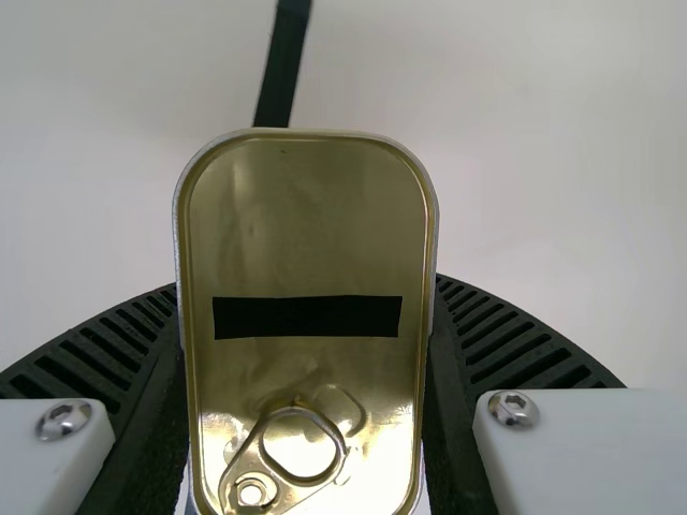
- What's the range from the camera to the spot at pixel (469, 353)?
- 8.5cm
- Range to the spot at pixel (300, 165)?
- 8.7cm
- Is the spot at pixel (669, 405) nearer the camera than the spot at pixel (390, 162) is? Answer yes or no.
- yes
- Tell me the distance from the viewpoint to the spot at pixel (363, 156).
- 8.8cm
